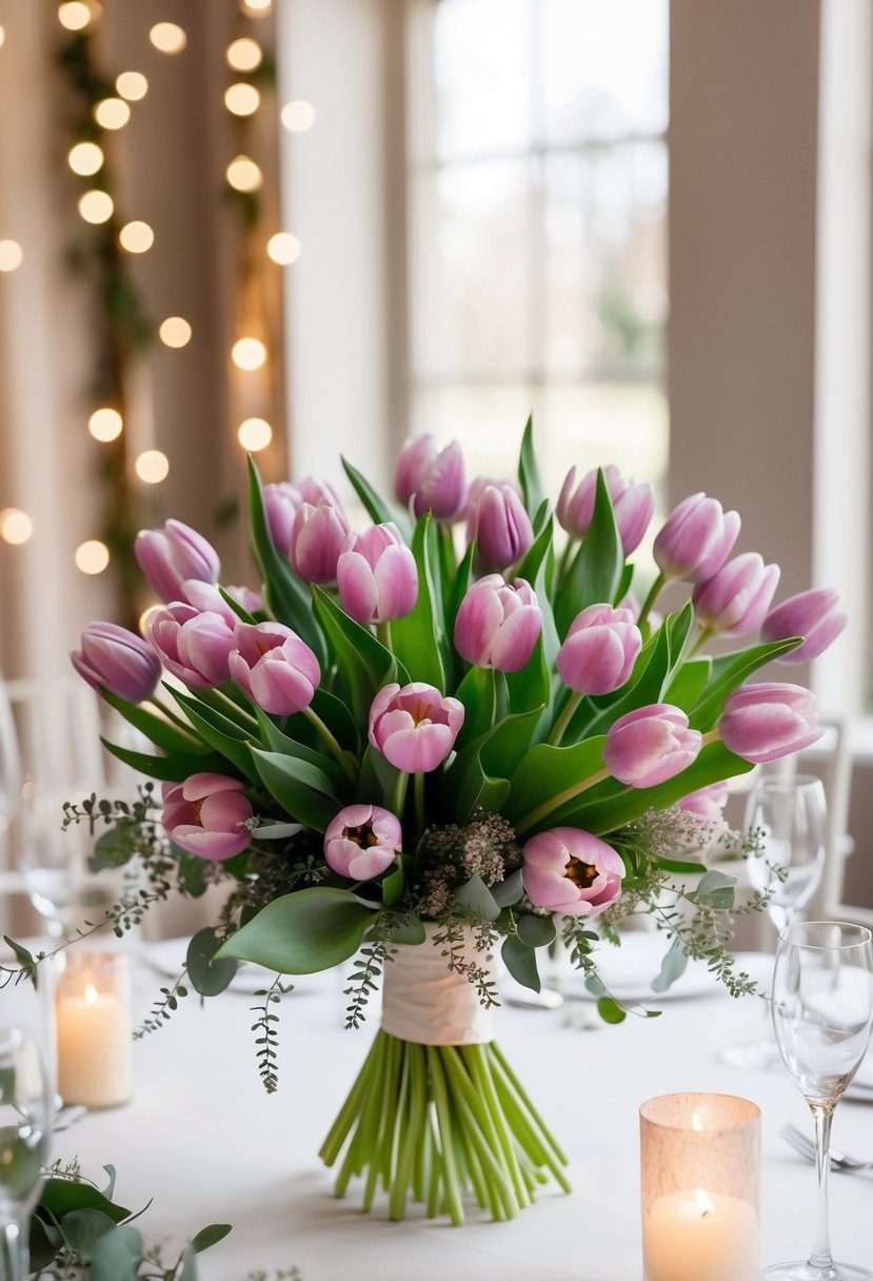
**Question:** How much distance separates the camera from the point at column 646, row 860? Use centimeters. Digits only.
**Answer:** 125.2

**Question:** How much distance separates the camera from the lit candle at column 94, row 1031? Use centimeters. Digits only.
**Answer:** 144.6

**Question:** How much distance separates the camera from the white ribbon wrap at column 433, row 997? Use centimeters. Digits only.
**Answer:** 127.4

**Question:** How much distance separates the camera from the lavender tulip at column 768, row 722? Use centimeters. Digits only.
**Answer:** 119.8

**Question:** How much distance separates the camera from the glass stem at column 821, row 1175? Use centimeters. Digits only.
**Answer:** 117.7

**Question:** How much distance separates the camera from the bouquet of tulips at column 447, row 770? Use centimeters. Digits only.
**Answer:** 123.5

